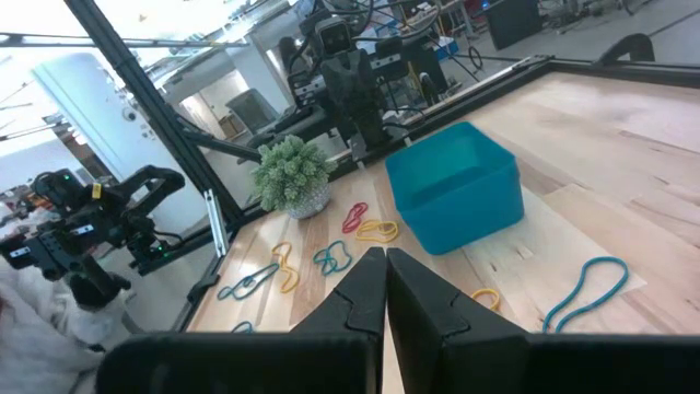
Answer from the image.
Is the target, the teal bin at x=453, y=174, left or right of where the fingers are?
right
remaining gripper advance to the teal bin at x=453, y=174, in cm?
36.9
